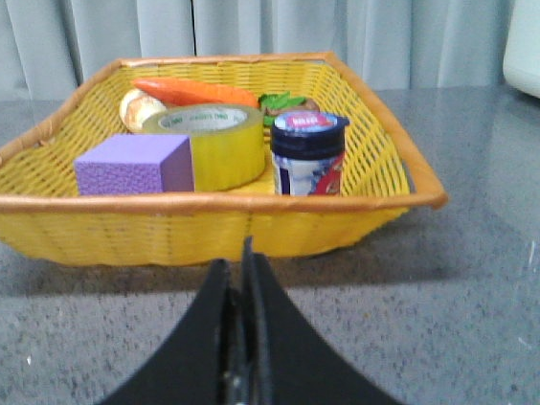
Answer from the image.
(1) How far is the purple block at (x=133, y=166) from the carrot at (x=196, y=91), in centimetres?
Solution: ~23.6 centimetres
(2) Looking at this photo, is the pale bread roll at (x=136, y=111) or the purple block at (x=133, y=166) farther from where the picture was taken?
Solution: the pale bread roll
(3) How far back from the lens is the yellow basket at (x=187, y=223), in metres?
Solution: ~0.262 metres
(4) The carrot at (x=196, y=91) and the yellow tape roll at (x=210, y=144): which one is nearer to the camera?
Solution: the yellow tape roll
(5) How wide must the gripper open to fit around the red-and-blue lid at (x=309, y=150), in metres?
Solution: ~0.044 metres
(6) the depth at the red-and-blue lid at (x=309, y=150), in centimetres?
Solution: ~28.2 centimetres
